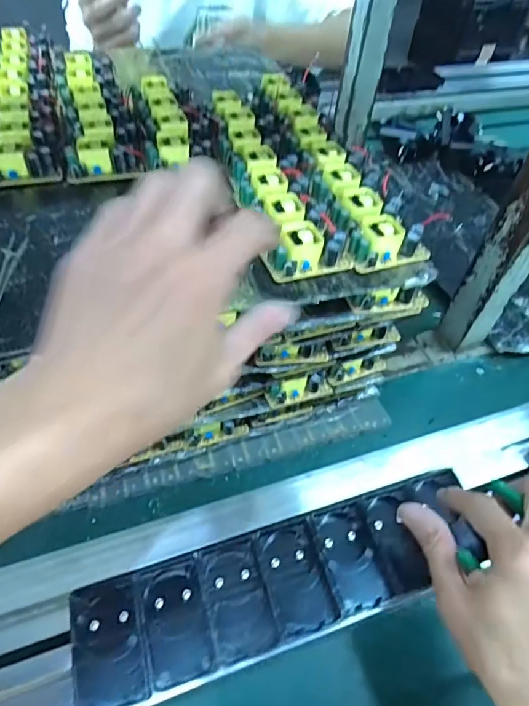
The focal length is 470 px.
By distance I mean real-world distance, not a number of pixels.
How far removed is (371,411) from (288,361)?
0.136 meters

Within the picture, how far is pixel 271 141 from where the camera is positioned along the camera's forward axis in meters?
0.435

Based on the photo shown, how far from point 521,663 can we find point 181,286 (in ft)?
0.848

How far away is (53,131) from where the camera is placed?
0.415 metres

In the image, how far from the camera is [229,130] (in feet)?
1.422

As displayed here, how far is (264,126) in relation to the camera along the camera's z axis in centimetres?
44.8

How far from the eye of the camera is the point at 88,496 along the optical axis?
41.6cm

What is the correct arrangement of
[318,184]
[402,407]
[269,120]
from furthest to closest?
[402,407]
[269,120]
[318,184]

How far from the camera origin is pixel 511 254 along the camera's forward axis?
447 mm

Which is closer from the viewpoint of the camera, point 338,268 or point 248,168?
point 338,268

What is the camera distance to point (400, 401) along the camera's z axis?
1.709ft

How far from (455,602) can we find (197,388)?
205 millimetres

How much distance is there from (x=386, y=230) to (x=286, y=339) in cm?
11.4

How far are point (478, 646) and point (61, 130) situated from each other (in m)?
0.492

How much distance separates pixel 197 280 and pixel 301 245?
0.149 meters

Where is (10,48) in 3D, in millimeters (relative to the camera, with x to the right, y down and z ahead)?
(-279, -334, 513)

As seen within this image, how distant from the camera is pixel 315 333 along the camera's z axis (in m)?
0.390

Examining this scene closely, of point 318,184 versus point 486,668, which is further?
point 318,184

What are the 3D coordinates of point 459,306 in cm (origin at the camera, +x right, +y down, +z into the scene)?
(21.7, -5.2, 52.5)

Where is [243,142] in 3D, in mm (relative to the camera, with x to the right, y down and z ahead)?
(-19, -188, 419)

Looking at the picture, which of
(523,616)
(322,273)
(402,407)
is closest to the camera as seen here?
(523,616)

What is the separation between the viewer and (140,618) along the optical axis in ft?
1.012
